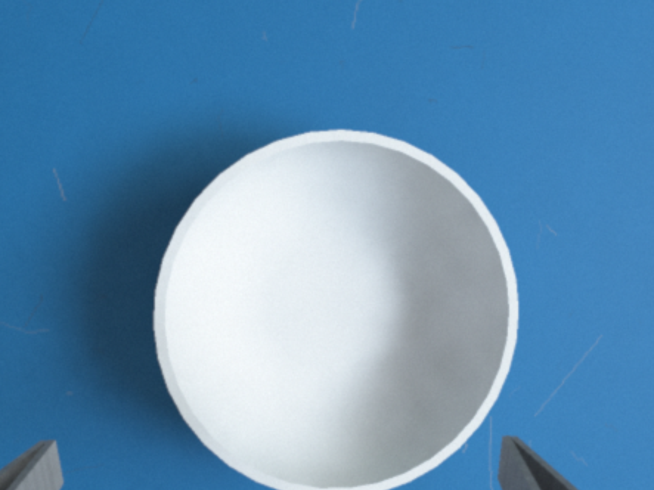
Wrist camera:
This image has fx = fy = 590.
Okay, the bowl located at (335, 313) versus the spot at pixel (327, 487): which one's closer to the camera?
The spot at pixel (327, 487).
Find out if the spot at pixel (135, 146) is farther than 10cm from the camera
Yes.
Please report the distance between the lens and the spot at pixel (276, 282).
Roughly 20.1cm.
Need the farther of the spot at pixel (16, 238) and the spot at pixel (582, 133) from the camera.
The spot at pixel (582, 133).
Estimate the camera's range to the spot at pixel (124, 292).
Roughly 19.7cm.
How much distance lies between the spot at pixel (16, 238) and the bowl located at (335, 313), point to point?
Roughly 10.7cm.
How far is the spot at pixel (248, 171) from me, looking through this camera?
Roughly 17.4cm.
